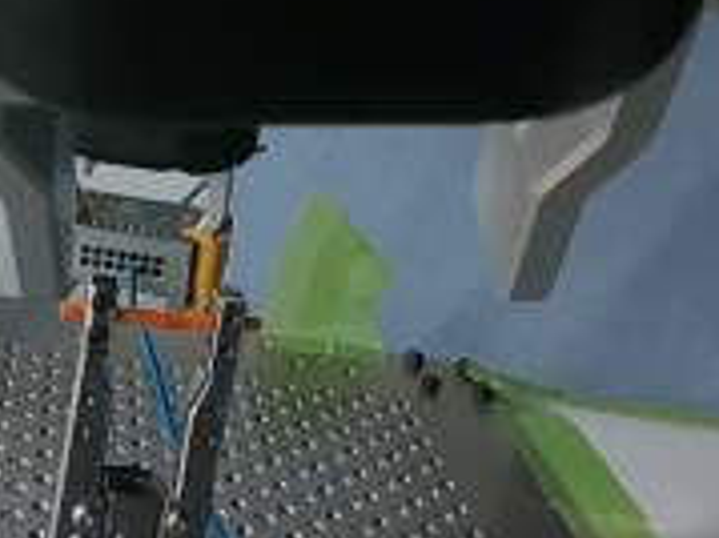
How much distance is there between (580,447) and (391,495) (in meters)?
0.139

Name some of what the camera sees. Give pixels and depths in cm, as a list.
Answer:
- clip post (134, 511): 24.5 cm

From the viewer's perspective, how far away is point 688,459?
657mm

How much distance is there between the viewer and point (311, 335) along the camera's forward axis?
2.249ft

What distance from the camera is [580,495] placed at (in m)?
0.583

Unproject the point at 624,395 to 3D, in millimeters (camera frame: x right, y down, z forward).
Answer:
(174, 84, 850)

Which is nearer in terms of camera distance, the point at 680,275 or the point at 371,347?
the point at 371,347

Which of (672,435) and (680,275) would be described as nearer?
(672,435)

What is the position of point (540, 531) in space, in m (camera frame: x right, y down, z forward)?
(0.075, 0.111, 0.539)

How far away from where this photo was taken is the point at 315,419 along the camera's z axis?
58.6cm

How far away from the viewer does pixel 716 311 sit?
912 millimetres

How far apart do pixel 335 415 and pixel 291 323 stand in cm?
10.6

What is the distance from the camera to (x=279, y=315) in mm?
688

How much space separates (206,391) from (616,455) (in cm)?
43.5

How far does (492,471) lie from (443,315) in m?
0.320

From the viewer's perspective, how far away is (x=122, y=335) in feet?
2.045

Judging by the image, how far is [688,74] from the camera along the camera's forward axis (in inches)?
43.60

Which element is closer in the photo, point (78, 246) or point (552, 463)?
point (78, 246)
